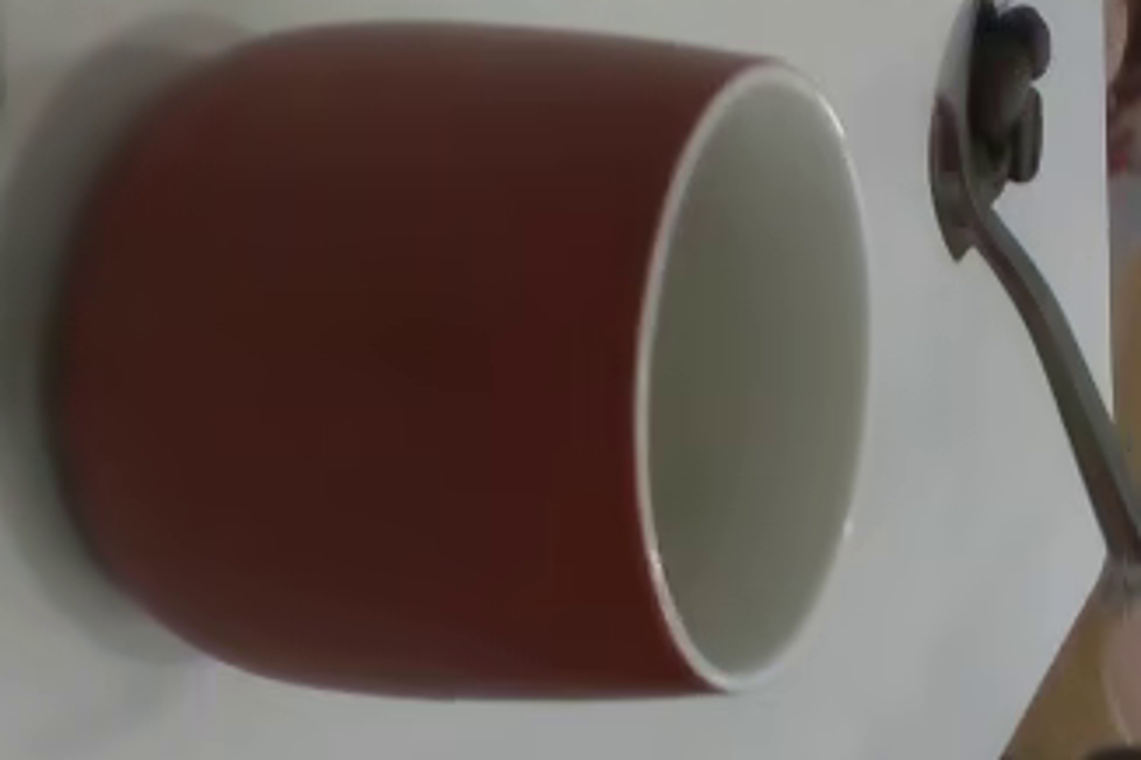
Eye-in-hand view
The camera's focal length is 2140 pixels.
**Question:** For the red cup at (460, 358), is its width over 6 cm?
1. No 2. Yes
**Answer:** 2.

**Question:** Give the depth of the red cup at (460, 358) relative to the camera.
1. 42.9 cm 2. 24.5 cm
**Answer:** 2.

